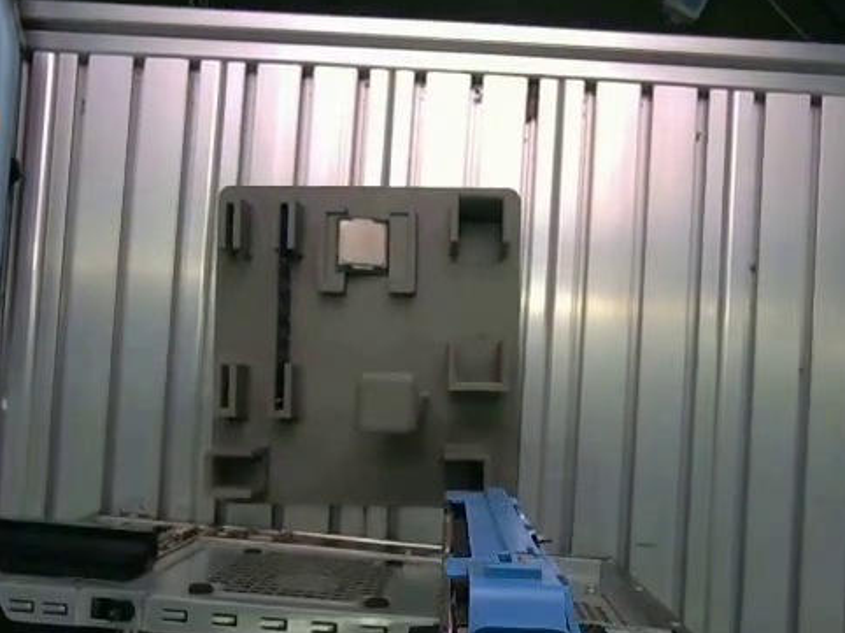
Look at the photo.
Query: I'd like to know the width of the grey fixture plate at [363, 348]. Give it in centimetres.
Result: 21.0 centimetres.
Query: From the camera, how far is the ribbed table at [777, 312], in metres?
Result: 0.486 metres.
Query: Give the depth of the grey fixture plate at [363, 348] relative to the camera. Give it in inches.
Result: 18.6 inches.
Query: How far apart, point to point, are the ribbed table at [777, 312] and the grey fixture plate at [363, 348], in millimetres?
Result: 289 millimetres.
